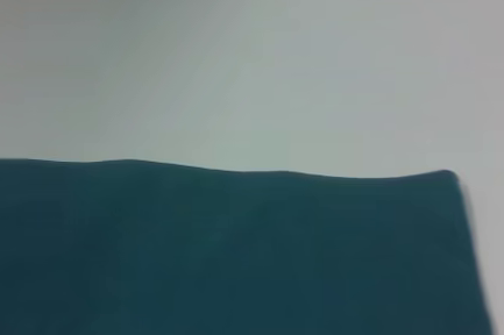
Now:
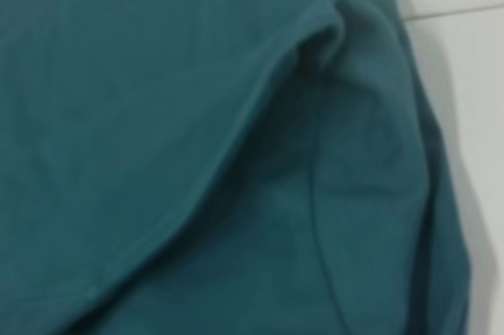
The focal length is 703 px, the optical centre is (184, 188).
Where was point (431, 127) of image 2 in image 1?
out of view
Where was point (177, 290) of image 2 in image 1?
out of view
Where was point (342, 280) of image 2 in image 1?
out of view
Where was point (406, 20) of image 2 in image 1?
out of view
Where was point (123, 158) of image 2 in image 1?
out of view
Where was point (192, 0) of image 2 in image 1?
out of view
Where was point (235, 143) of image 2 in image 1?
out of view
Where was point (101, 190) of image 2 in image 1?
out of view
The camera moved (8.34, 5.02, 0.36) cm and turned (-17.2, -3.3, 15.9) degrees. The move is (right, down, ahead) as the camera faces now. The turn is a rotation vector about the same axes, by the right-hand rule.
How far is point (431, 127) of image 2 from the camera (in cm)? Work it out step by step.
Same point in image 1: out of view, so can't triangulate
Estimated depth ≈ 26.6 cm
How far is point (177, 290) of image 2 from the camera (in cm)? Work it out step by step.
Same point in image 1: out of view, so can't triangulate
Estimated depth ≈ 25.9 cm
